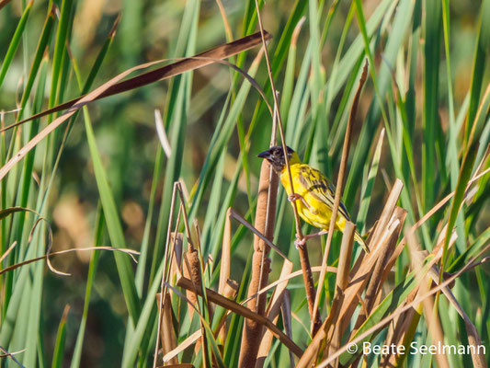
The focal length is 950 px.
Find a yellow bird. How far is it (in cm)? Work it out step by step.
Position in the image: (309, 192)
Edges: (271, 147), (368, 252)
Apparent size = sqrt((368 - 271)^2 + (252 - 147)^2) = 143 px
Real size: about 13.8 cm
Depth = focal length * real size / apparent size = 950 * 13.8 / 143 = 91.7 cm
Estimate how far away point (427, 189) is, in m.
0.741
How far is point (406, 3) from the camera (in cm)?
73.5
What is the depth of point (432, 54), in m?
0.740
